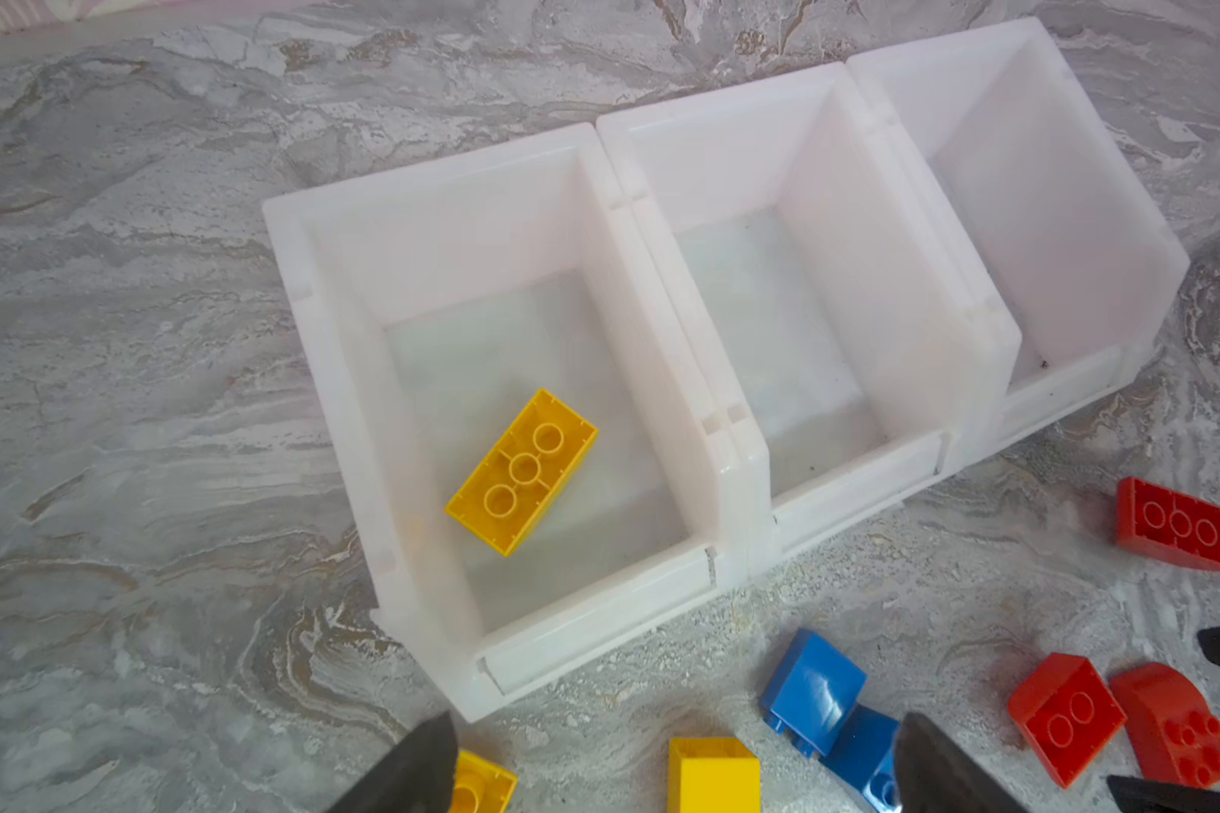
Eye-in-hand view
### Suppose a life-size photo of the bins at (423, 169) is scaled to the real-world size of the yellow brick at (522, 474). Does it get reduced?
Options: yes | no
yes

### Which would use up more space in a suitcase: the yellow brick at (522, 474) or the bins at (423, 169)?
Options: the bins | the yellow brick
the bins

